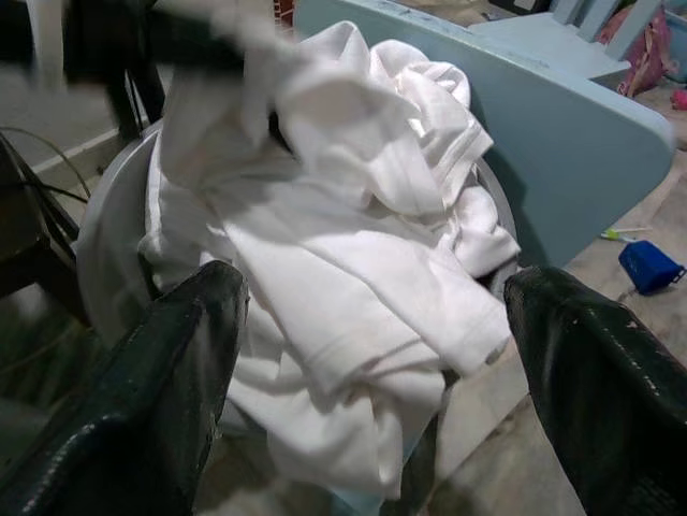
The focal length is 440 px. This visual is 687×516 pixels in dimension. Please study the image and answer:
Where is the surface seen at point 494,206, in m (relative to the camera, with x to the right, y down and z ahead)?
(0.112, -0.036, 0.322)

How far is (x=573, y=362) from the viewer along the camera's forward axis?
7.5cm

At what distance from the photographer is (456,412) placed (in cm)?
85.9

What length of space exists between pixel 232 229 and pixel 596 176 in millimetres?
296

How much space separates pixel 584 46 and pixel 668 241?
0.536m

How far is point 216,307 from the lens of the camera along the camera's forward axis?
81 millimetres

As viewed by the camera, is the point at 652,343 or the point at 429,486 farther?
the point at 429,486

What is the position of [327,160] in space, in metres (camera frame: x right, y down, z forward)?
(-0.010, -0.061, 0.281)

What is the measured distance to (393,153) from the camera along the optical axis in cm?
29.5

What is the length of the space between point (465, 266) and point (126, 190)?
10.44 inches

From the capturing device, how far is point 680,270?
0.975 m

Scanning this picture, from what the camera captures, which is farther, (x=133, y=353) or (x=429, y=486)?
(x=429, y=486)

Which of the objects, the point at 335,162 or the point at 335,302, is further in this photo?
the point at 335,162

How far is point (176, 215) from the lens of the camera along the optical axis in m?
0.311

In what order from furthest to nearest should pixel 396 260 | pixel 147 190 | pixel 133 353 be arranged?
pixel 147 190 → pixel 396 260 → pixel 133 353

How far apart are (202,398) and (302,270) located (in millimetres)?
180

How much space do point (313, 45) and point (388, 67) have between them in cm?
6.2

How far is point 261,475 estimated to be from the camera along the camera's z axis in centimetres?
79.8

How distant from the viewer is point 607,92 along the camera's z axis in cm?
34.0

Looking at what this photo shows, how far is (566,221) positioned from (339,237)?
23.9 centimetres

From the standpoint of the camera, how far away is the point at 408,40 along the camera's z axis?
38.6 centimetres

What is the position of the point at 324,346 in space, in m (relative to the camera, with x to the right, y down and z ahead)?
(-0.010, 0.047, 0.224)

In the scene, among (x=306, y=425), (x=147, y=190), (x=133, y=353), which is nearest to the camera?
(x=133, y=353)
